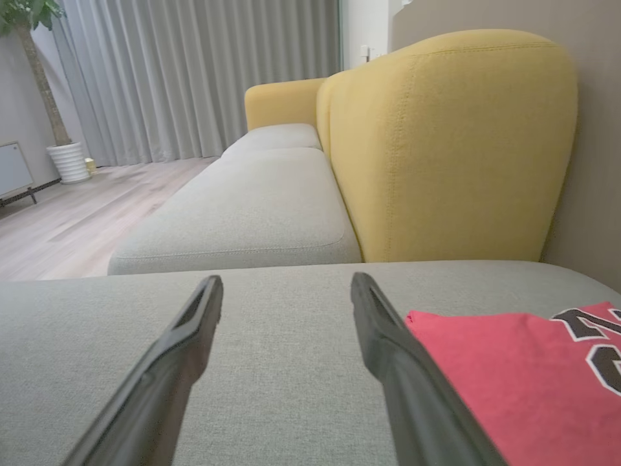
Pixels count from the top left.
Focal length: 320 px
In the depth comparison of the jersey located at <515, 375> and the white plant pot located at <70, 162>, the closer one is the jersey.
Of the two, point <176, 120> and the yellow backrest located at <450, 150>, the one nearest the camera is the yellow backrest located at <450, 150>.
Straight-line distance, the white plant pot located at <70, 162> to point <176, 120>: 1.216 m.
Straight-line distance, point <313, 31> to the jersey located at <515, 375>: 3.865 m.
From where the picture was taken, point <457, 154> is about 0.527 m away.
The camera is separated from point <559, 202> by 0.582 m.
